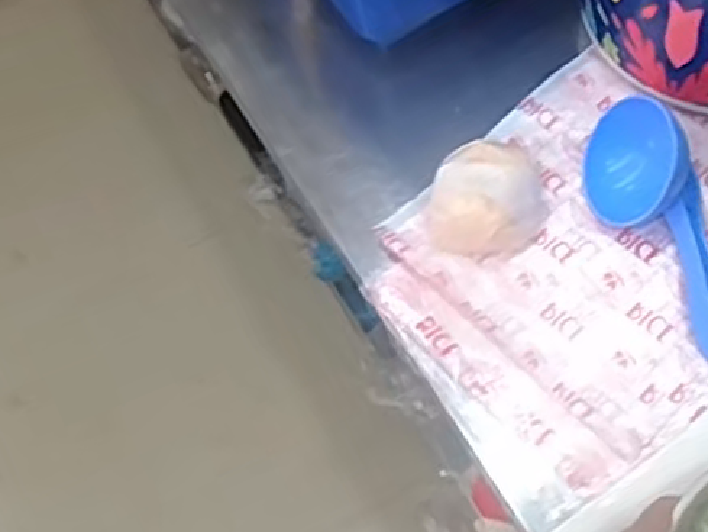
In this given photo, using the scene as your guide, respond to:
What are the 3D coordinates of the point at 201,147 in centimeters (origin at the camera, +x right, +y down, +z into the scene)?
(-30.3, -24.3, 199.3)

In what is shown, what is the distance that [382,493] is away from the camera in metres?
1.618

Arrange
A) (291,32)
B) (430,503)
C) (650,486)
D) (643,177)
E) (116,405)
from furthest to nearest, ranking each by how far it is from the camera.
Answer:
1. (116,405)
2. (430,503)
3. (291,32)
4. (643,177)
5. (650,486)

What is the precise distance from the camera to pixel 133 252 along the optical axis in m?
1.945

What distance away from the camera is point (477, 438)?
67.5 cm

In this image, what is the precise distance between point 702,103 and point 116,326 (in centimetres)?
137.5

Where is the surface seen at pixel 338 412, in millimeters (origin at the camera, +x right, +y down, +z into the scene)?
(-23, 248, 1675)

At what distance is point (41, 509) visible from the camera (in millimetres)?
1747

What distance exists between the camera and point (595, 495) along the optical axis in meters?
0.634

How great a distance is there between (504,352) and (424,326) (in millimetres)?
62

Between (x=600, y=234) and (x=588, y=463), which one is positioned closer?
(x=588, y=463)

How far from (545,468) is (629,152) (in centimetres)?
25.0

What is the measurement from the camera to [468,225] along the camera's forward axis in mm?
697

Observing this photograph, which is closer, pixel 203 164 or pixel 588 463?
pixel 588 463

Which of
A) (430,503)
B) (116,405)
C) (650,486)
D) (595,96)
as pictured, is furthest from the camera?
(116,405)

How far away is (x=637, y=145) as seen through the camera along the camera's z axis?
71.7 centimetres

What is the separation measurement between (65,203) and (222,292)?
388mm

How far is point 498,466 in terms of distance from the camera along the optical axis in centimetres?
66.4

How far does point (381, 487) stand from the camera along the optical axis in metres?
1.620

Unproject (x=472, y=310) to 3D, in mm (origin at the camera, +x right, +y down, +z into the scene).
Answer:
(90, 34, 717)

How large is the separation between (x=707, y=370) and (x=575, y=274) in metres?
0.118

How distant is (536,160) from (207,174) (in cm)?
127.6

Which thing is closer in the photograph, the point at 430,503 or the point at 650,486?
the point at 650,486
